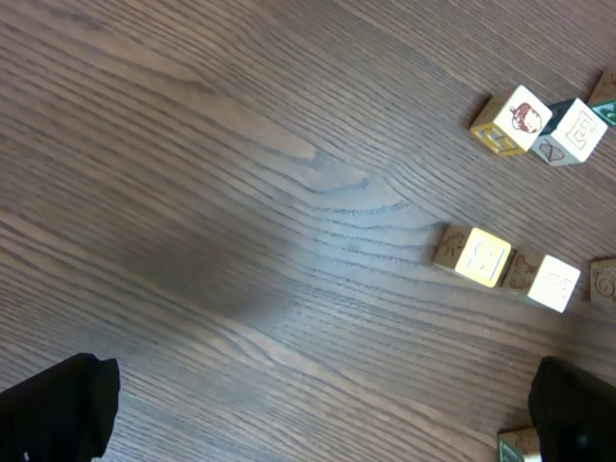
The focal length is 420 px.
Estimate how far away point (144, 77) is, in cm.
25.0
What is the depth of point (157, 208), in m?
0.256
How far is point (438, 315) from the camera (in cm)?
29.3
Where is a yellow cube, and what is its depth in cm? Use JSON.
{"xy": [474, 252], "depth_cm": 26.0}
